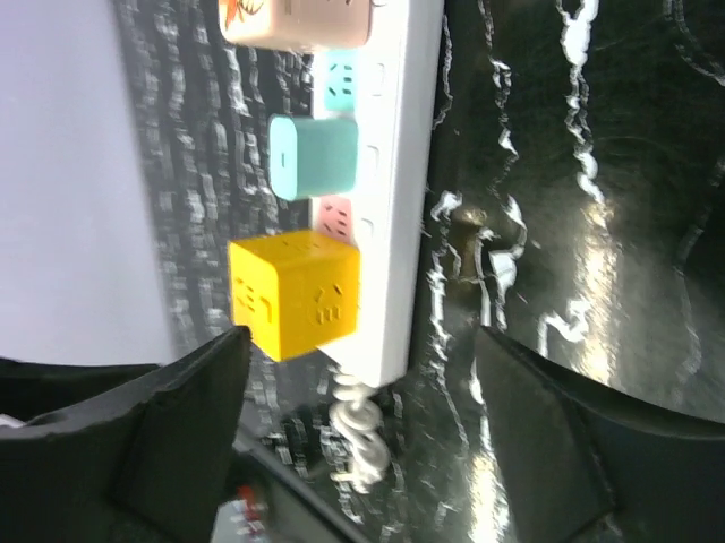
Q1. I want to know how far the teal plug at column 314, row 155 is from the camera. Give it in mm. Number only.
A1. 234

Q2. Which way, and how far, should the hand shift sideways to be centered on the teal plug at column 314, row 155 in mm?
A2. left 26

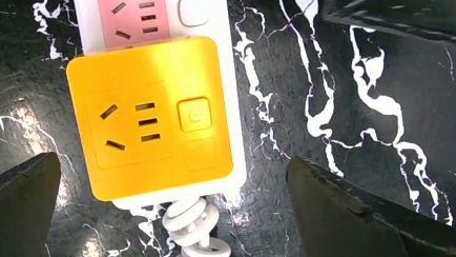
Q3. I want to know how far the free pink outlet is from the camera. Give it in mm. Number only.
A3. 211

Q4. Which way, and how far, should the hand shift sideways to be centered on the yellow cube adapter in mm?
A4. left 9

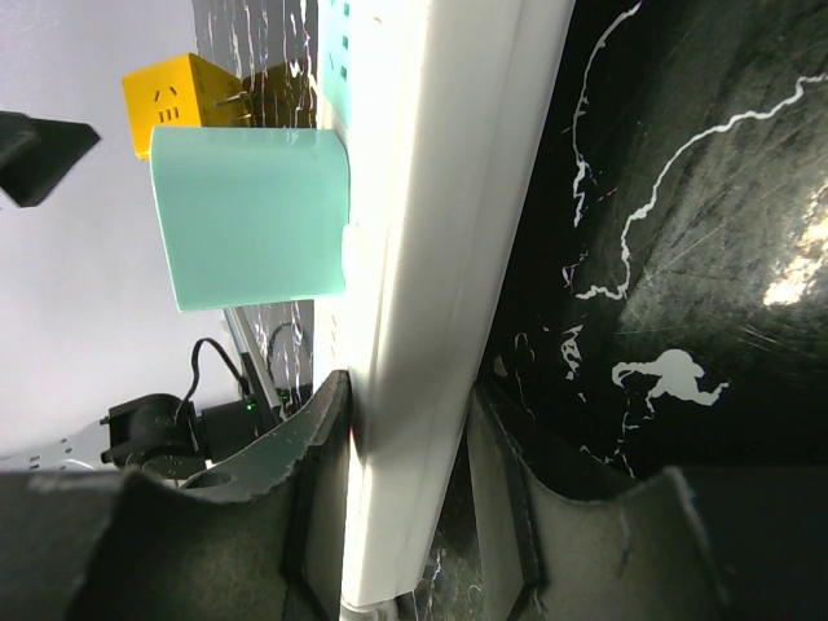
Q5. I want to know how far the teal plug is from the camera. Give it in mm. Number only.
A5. 121

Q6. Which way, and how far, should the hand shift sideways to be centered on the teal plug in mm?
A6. left 38

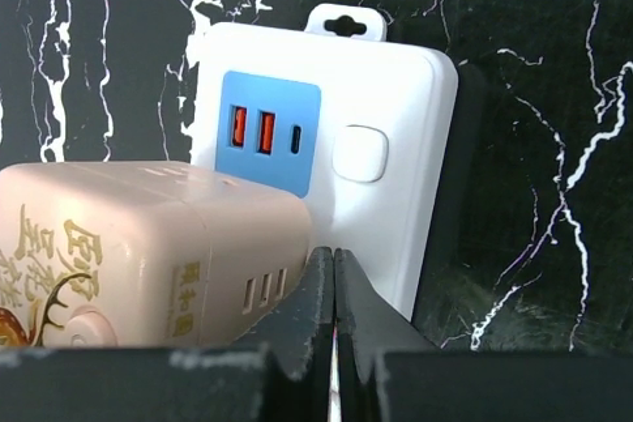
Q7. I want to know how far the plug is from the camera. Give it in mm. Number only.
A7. 92

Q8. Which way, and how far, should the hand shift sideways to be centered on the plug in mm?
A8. left 34

